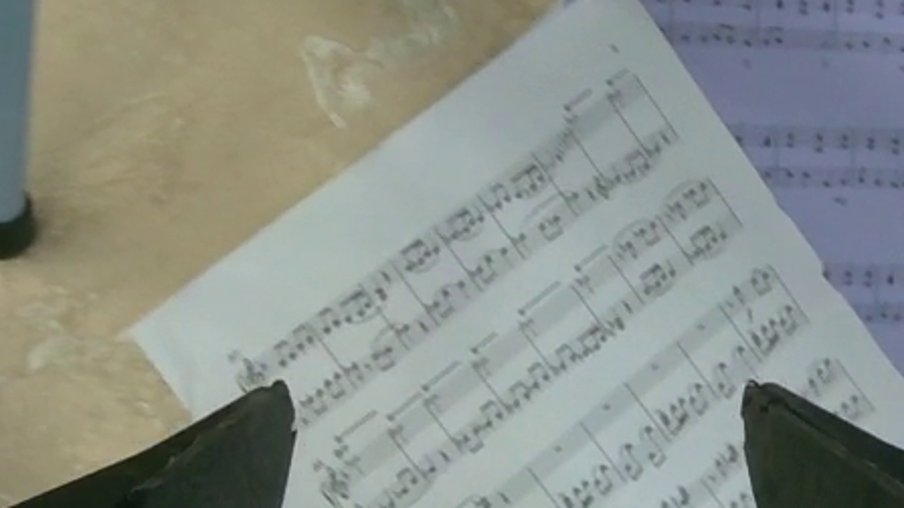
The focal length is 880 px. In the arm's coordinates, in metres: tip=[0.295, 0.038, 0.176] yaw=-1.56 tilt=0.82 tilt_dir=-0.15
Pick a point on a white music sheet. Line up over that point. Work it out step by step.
White music sheet: pixel (518, 304)
Spot straight below the gripper: (442, 331)
Error right in the image ≈ 0.027 m
Error up in the image ≈ 0.009 m
Image right, in the arm's axes = (cos(yaw), sin(yaw)) = (cos(-1.56), sin(-1.56)) = (0.011, -1.000)
Image up, in the arm's axes = (-sin(yaw), cos(yaw)) = (1.000, 0.011)
Move = error right × image right + error up × image up = 0.027 × (0.011, -1.000) + 0.009 × (1.000, 0.011) = (0.009, -0.027) m
New position = tip + move = (0.295, 0.038) + (0.009, -0.027) = (0.304, 0.011) m
Length of the move = √(0.009² + (-0.027)²) = 0.028 m
Lined up before moving (within 0.02 m)? 0.028 ≥ 0.02, so no
